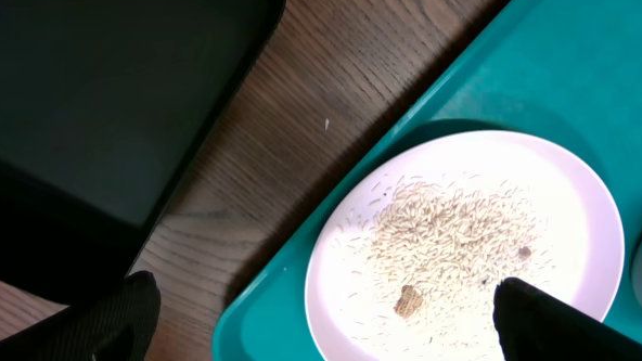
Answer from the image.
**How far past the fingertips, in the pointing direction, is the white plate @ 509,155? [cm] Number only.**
10.6

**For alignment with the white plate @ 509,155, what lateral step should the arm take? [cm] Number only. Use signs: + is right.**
10.0

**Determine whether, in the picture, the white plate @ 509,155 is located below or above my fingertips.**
above

